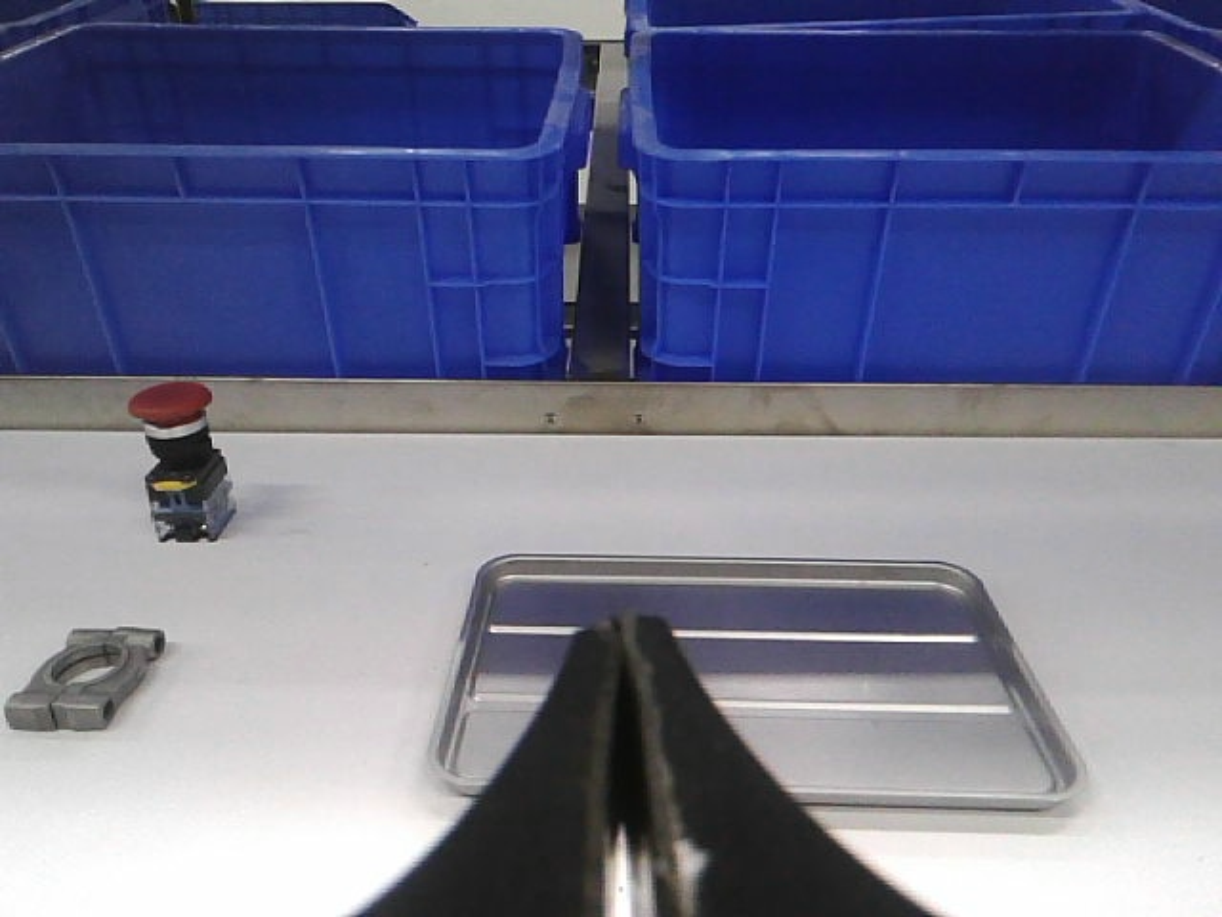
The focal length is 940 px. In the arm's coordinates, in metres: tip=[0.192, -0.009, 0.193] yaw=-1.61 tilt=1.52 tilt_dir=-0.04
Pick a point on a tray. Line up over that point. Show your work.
Tray: at (875, 682)
Going straight down, the gripper lands: below the image
Offset right in the image ≈ 0.108 m
Offset up in the image ≈ 0.224 m
Image right, in the arm's axes = (cos(yaw), sin(yaw)) = (cos(-1.61), sin(-1.61)) = (-0.039, -0.999)
Image up, in the arm's axes = (-sin(yaw), cos(yaw)) = (0.999, -0.039)
Move = offset right * image right + offset up * image up = 0.108 * (-0.039, -0.999) + 0.224 * (0.999, -0.039) = (0.220, -0.117) m
Goal = tip + move = (0.192, -0.009) + (0.220, -0.117) = (0.412, -0.126) m
Length of the move = sqrt(0.220^2 + (-0.117)^2) = 0.249 m
Lined up before the move (within 0.02 m)? 0.249 >= 0.02, so no
